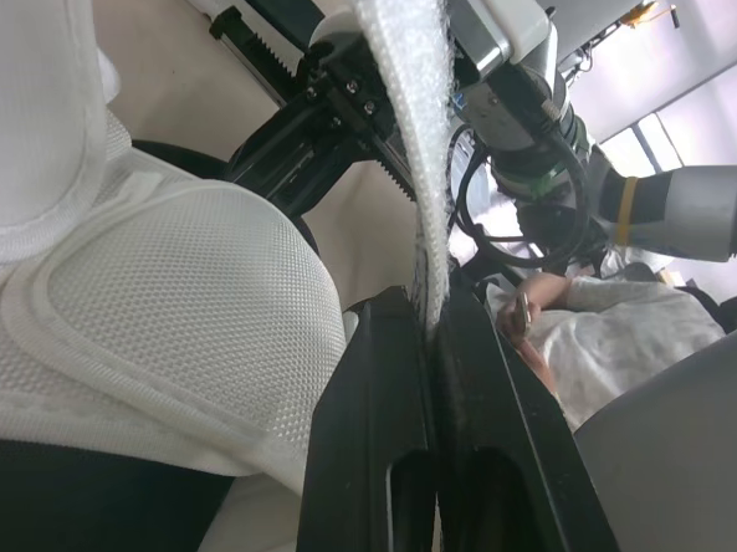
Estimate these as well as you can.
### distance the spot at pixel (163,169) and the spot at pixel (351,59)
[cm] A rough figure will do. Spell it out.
eight centimetres

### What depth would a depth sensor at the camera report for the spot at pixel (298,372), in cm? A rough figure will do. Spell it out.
eleven centimetres

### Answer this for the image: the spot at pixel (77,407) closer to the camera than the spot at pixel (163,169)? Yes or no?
yes

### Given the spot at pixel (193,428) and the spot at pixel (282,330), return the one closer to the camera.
the spot at pixel (193,428)

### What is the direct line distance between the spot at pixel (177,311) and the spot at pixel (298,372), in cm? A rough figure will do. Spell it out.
three centimetres

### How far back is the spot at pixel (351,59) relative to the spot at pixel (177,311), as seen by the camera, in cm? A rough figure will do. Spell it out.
eight centimetres

